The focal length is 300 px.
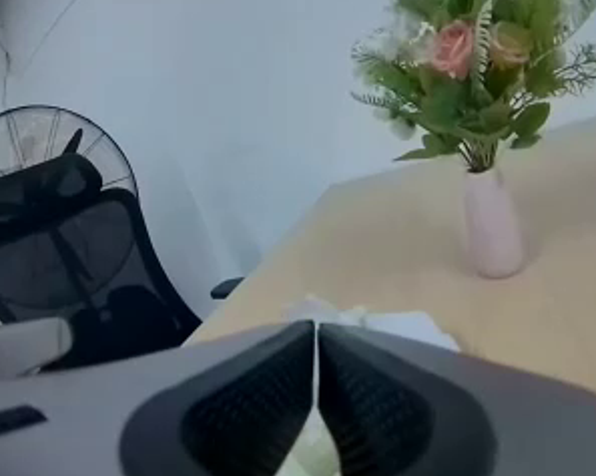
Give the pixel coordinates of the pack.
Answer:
(368, 324)

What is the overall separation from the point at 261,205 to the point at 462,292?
3.189ft

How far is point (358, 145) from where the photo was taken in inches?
37.18

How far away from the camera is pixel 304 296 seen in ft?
1.426

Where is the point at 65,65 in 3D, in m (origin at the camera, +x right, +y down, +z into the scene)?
(-1.363, -0.913, 1.329)

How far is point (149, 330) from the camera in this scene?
2.763 ft

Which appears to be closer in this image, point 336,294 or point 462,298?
point 462,298

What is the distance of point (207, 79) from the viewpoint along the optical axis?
104.2 centimetres

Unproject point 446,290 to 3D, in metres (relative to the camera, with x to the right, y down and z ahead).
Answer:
(0.166, 0.064, 0.324)

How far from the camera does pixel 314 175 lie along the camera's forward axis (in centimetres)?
105.6

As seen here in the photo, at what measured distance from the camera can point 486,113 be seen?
205mm

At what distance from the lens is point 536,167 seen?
0.492 m

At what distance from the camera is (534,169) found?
0.489 m

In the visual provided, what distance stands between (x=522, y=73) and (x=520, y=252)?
19.9 centimetres

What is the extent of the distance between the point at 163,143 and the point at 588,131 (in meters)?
1.538

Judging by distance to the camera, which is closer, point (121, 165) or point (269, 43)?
point (269, 43)

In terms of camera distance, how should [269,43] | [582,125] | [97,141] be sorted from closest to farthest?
[582,125]
[269,43]
[97,141]

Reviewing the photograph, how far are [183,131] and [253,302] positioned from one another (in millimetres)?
994
